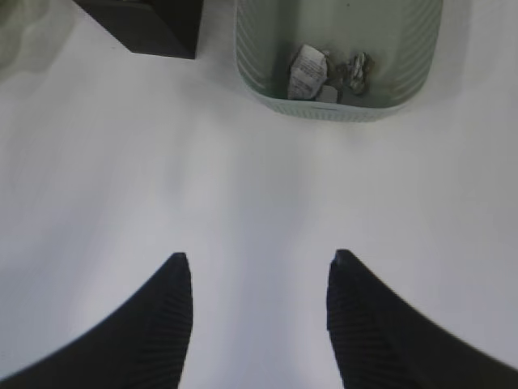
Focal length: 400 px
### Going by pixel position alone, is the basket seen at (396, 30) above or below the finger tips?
above

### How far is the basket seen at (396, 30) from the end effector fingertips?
34.0 centimeters

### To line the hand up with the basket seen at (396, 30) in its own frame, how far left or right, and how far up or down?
right 14.1 centimeters and up 4.4 centimeters

